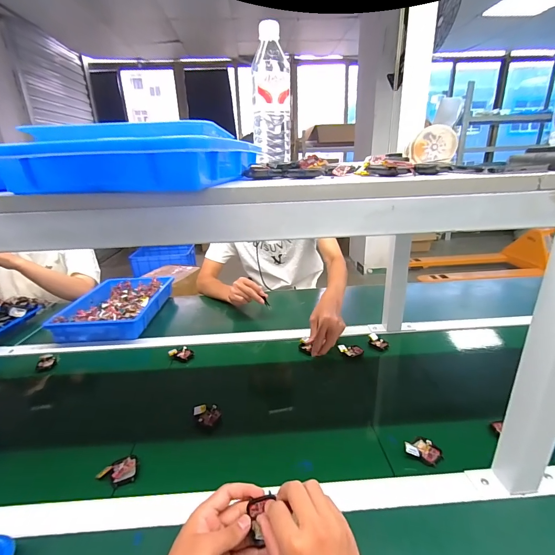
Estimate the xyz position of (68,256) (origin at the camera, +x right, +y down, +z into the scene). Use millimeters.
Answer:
(-724, -72, 1098)

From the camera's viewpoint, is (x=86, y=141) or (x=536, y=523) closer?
(x=86, y=141)

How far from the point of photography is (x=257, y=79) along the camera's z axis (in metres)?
0.487

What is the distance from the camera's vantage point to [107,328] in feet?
2.658

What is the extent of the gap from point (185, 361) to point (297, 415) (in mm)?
622

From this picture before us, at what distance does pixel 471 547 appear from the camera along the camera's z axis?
14.63 inches

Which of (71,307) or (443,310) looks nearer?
(71,307)

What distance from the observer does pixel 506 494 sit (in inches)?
16.79

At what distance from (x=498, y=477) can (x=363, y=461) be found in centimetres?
18.2

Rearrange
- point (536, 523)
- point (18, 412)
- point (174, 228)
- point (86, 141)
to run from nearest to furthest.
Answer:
point (86, 141)
point (174, 228)
point (536, 523)
point (18, 412)

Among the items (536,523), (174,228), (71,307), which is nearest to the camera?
(174,228)

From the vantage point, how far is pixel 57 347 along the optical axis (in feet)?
2.711

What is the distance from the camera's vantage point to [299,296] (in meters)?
1.258

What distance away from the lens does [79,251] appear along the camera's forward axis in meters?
1.107

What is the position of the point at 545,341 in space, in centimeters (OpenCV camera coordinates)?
(30.8, 7.3, 36.3)

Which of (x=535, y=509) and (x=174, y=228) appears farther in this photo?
(x=535, y=509)

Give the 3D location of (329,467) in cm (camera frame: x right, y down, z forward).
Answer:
(8.0, 29.1, 48.5)

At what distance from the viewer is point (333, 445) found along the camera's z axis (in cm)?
51.1

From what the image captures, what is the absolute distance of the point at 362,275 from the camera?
111.60 inches

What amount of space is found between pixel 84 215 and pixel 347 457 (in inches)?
19.33

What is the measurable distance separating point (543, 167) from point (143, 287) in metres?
1.071

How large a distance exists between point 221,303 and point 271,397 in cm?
43.7

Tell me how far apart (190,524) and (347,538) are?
0.543 ft
